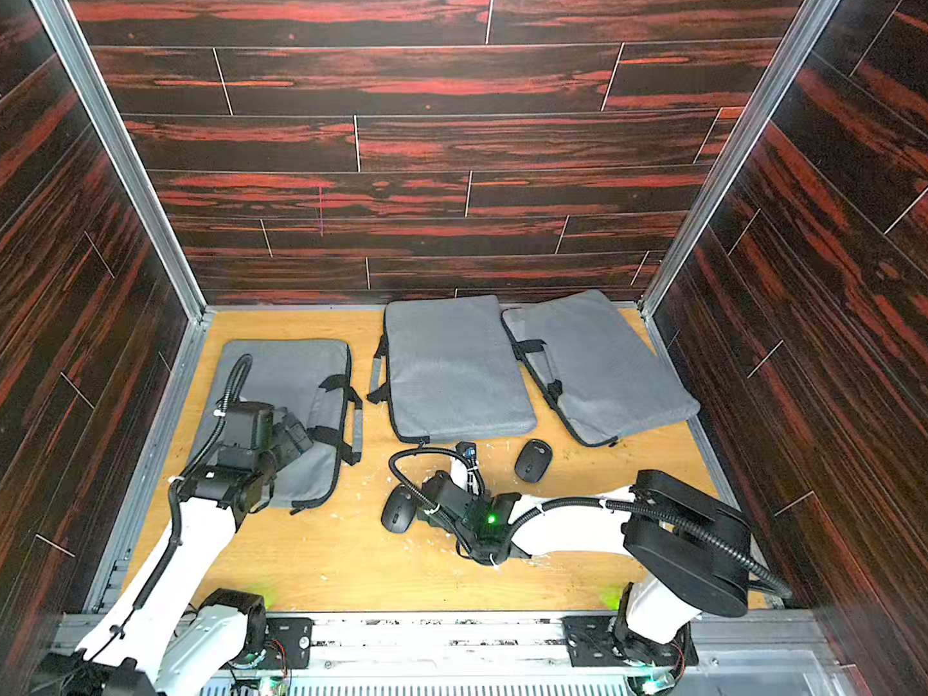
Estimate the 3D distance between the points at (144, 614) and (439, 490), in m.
0.385
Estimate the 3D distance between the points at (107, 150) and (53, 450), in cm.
55.8
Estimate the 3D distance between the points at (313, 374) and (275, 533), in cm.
33.4
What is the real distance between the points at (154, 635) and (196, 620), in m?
0.201
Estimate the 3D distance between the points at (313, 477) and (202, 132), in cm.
68.2
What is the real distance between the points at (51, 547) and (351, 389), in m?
0.586
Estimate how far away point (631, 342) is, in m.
1.105
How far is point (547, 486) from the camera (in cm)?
91.8
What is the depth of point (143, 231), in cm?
102.4
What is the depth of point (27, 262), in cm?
69.7
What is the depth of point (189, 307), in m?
1.219
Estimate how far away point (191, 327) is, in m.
1.237
